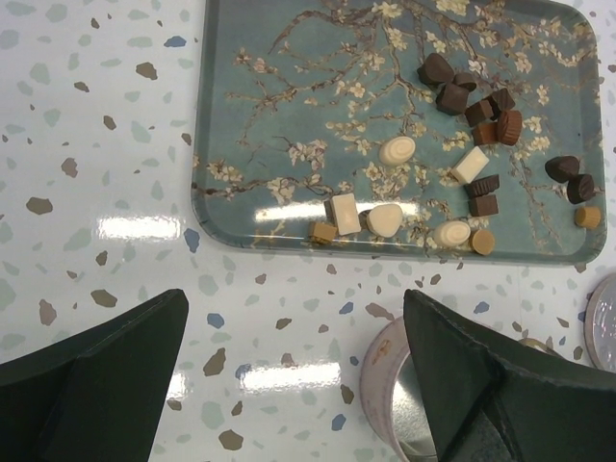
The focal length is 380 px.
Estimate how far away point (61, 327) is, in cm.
29.8
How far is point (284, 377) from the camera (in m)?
0.335
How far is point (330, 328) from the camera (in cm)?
35.0
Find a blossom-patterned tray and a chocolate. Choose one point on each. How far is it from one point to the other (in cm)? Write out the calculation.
Blossom-patterned tray: at (269, 115), depth ≈ 35.2 cm
Chocolate: at (384, 219), depth ≈ 34.9 cm
Difference in the image plane ≈ 14.5 cm
Depth difference = 35.2 - 34.9 = 0.3 cm
Distance = √(difference in the image plane² + depth difference²) = √(14.5² + 0.3²) = 14.5 cm
